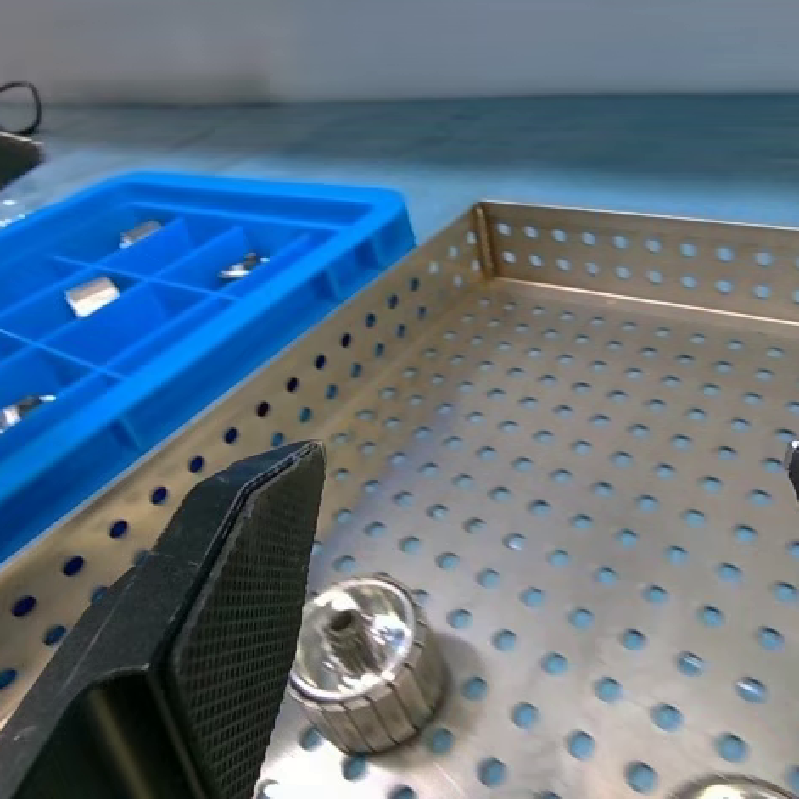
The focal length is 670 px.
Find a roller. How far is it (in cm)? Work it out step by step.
Location: (365, 664)
Endpoints: (323, 590), (403, 741)
Span in pixels = sqrt((403 - 323)^2 + (741 - 590)^2) = 171 px
Physical span ≈ 4.2 cm
Depth = focal length * physical span / span in pixels = 670 * 4.2 / 171 = 16.5 cm
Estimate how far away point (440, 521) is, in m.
0.21
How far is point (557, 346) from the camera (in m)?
0.27
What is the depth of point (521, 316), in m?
0.30
